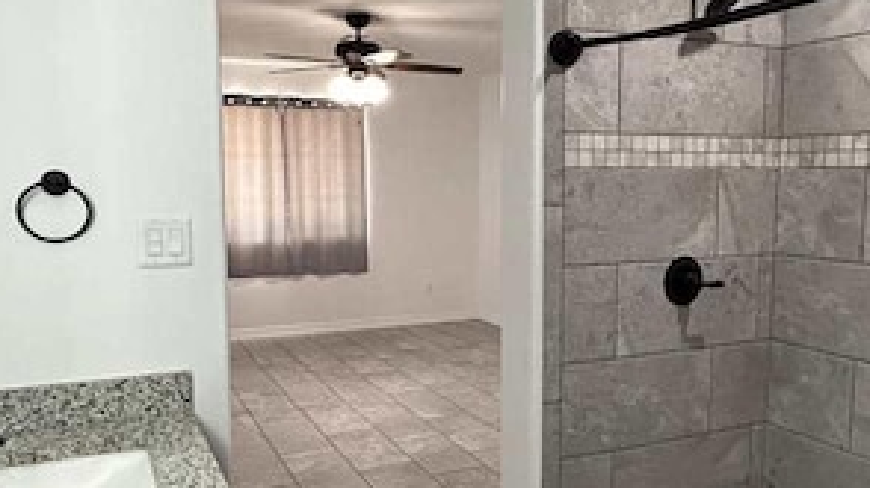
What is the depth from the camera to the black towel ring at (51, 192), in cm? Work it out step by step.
Edges: (13, 207), (95, 207)
True span parallel to the image plane ≈ 18.0 cm
Span in pixels = 95 - 13 = 82 px
Focal length ≈ 740 px
Depth = focal length × true span / span in pixels = 740 × 18.0 / 82 = 162.4 cm
